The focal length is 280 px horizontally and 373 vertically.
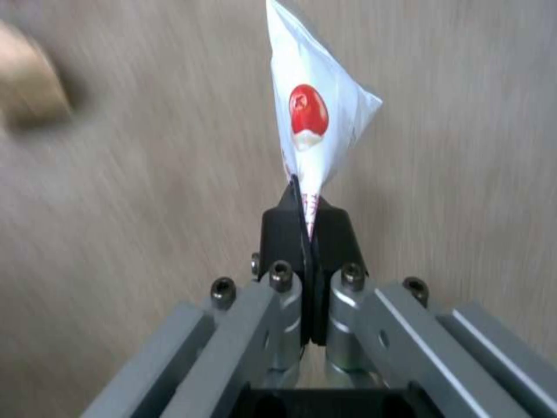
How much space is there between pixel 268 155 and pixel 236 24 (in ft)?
0.515

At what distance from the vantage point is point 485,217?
0.739 ft

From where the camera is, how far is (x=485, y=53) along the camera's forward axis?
29.1 centimetres

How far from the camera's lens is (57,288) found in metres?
0.239

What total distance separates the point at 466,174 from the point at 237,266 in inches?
8.03

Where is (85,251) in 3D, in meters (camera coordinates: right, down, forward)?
(-0.172, 0.027, 0.250)

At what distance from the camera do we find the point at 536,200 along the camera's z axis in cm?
22.6

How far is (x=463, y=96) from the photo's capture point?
0.273 metres

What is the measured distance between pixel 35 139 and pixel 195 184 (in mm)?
195

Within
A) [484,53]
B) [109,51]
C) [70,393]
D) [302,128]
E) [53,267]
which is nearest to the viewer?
[302,128]

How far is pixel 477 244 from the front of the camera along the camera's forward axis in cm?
21.8

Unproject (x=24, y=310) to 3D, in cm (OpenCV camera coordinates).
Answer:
(-21.2, 6.2, 23.5)

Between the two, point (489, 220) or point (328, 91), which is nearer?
point (328, 91)

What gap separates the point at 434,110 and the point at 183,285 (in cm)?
25.9

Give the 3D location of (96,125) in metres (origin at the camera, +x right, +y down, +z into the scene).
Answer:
(-0.197, -0.069, 0.304)

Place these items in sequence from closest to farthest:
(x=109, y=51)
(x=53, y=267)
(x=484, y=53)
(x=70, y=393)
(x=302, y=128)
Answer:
(x=302, y=128) → (x=70, y=393) → (x=53, y=267) → (x=484, y=53) → (x=109, y=51)

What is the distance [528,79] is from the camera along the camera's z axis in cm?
27.2

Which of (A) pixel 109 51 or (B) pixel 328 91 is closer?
(B) pixel 328 91

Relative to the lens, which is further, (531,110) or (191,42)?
(191,42)

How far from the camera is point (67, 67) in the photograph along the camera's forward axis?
342 millimetres

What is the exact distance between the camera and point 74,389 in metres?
0.208

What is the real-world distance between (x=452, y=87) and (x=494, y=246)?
0.128 meters

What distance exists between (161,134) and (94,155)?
0.231ft
